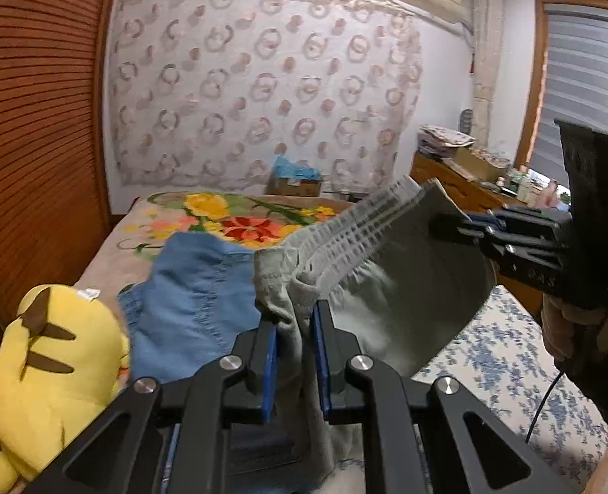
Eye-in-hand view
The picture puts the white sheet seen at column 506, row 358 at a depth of 34 cm.
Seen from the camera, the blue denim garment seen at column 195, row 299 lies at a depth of 25 cm.
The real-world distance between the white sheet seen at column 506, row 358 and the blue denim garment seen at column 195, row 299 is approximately 45 cm.
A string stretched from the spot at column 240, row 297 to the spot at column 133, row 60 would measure 195 cm.
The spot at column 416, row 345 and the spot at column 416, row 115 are 224 cm apart.
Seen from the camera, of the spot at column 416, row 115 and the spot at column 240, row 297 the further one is the spot at column 416, row 115.
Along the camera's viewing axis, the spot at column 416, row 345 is 18 cm out.
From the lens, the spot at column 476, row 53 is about 146 cm away.
